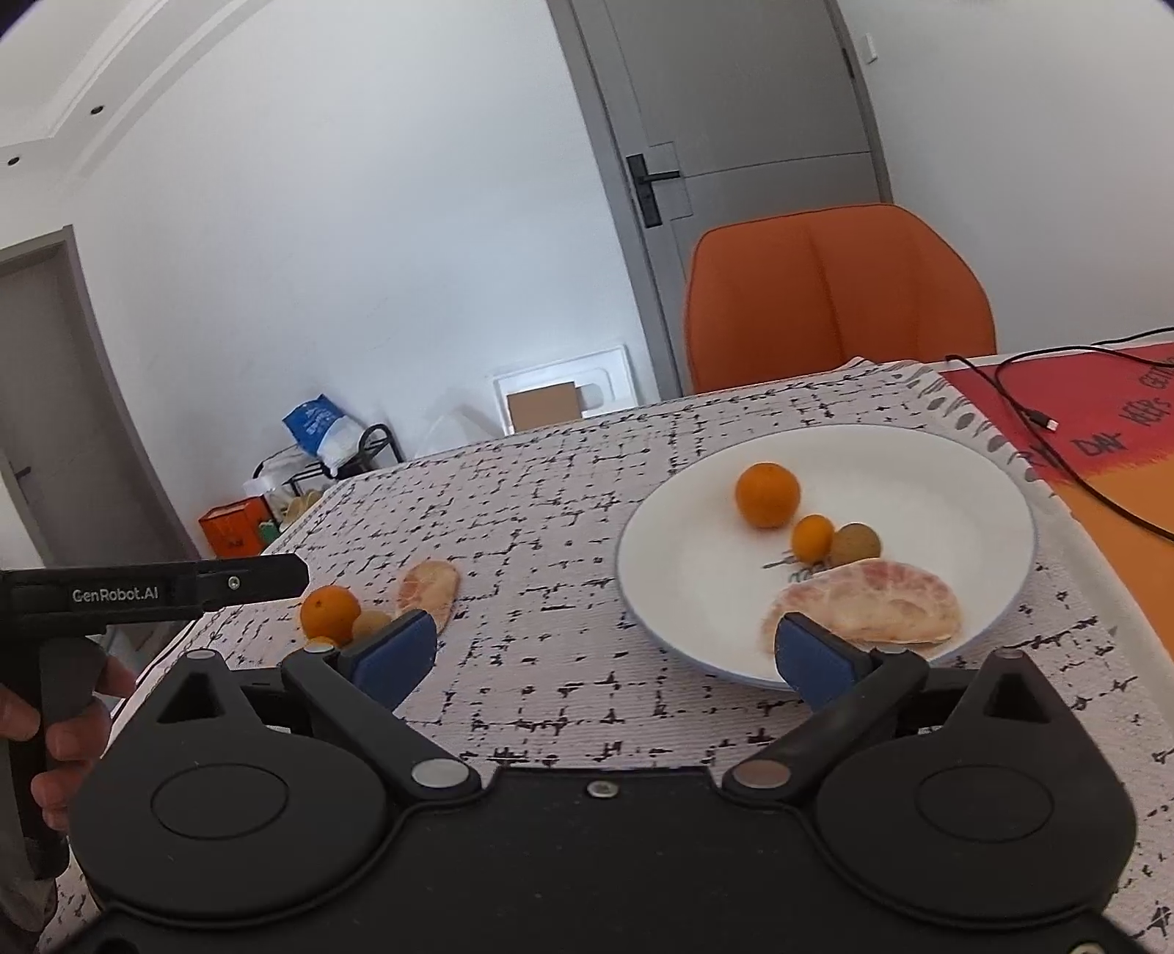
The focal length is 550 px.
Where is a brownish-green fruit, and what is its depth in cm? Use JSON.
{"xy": [855, 545], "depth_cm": 23.8}
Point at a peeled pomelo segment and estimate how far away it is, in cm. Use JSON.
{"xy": [874, 606], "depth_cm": 20.6}
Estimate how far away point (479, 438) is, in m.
1.807
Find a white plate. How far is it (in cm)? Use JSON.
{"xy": [676, 544], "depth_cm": 29.2}
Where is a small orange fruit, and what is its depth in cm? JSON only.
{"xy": [813, 536], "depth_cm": 26.1}
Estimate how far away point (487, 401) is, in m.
1.889
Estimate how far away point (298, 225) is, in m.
1.643
